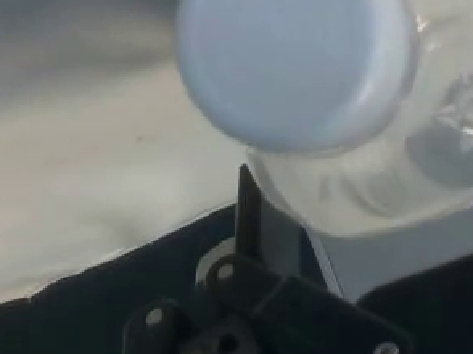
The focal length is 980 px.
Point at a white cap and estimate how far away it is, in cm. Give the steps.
Pixel: (293, 36)
Opposite edges: (176, 36), (415, 36)
Apparent size = 415 - 176 = 239 px
Actual size ≈ 3.4 cm
Depth = focal length · actual size / apparent size = 980 · 3.4 / 239 = 13.9 cm
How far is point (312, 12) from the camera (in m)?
0.133
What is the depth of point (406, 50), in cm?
13.9
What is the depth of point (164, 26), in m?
0.226
